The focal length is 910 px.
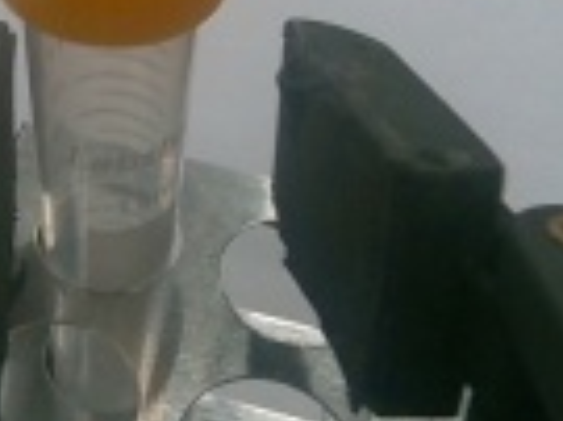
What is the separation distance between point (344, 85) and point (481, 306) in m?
0.023

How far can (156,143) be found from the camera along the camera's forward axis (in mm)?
87

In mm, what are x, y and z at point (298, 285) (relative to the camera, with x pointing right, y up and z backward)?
(1, -8, -110)

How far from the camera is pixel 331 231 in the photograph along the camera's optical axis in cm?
9.0

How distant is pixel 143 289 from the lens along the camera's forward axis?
10.7cm

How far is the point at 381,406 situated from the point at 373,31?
192mm

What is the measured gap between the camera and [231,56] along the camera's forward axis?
249mm

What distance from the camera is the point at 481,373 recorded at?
0.083m

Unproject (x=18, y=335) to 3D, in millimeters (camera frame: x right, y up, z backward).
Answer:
(-28, -13, -94)

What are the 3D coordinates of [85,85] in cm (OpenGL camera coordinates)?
(-1.6, 1.0, -7.3)

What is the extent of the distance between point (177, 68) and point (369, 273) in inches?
0.95

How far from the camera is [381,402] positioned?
0.283ft

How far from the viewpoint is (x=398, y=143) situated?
0.080 m

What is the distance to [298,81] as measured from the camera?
0.095 metres

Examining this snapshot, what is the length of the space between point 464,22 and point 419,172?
0.206 m

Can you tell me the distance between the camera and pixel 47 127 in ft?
0.252

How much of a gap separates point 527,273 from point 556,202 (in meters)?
0.165

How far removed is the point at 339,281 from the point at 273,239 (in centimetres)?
2.8
